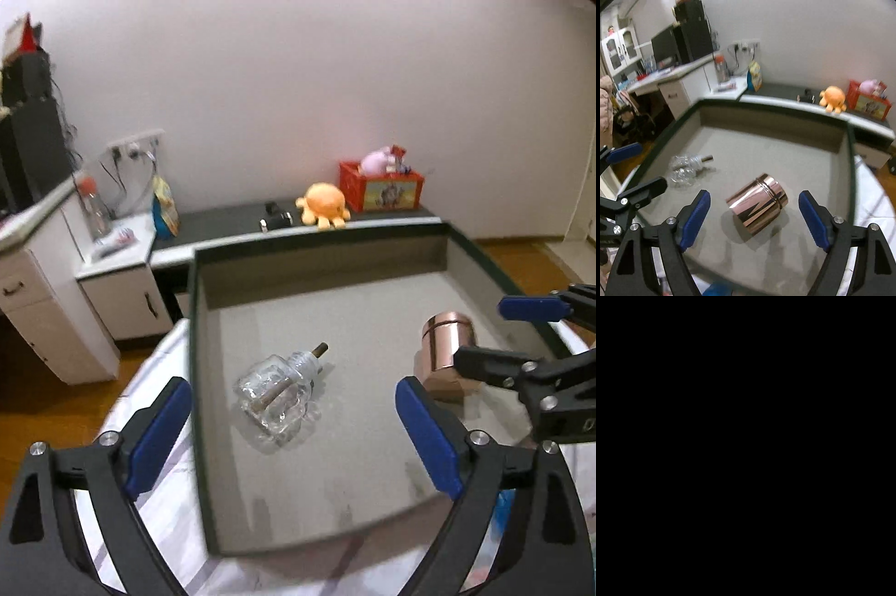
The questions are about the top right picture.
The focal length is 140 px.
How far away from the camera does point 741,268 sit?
113mm

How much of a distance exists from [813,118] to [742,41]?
3.615 ft

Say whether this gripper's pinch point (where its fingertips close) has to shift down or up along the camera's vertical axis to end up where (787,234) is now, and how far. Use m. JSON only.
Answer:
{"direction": "down", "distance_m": 0.054}

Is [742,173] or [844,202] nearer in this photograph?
[844,202]

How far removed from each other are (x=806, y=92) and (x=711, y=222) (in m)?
1.012

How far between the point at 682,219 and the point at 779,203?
0.308 feet

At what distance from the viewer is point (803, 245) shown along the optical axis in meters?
0.121

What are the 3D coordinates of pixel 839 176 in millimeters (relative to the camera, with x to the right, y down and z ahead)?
(119, 36, 154)

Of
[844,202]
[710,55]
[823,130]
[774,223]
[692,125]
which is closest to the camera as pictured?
[844,202]

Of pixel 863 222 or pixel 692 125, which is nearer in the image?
pixel 863 222

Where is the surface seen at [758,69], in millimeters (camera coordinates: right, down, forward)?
(77, -614, 977)

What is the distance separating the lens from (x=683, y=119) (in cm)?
23.8

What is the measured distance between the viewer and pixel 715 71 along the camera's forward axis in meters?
1.047

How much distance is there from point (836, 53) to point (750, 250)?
114.8 centimetres

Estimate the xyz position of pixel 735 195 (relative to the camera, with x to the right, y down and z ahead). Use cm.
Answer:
(-1.3, 4.8, 13.8)

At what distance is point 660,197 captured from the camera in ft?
0.604

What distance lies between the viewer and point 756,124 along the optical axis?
0.240 m

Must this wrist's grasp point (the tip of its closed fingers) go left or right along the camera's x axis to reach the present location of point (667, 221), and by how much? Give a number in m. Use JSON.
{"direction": "left", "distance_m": 0.056}

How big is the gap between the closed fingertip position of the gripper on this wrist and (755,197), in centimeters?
0.4

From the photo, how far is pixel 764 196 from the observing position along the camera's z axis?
127 mm

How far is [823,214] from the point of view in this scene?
2.89 inches

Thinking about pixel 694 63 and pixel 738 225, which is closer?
pixel 738 225

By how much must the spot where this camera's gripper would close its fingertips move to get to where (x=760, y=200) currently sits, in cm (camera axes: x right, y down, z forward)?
(0.5, 0.6, -0.1)

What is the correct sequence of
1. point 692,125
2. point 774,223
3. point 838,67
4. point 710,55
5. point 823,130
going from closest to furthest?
point 774,223 → point 823,130 → point 692,125 → point 838,67 → point 710,55

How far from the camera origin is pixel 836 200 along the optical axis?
132 millimetres

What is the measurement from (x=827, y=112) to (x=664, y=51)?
5.147 feet

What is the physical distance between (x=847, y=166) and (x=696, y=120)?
0.271 m
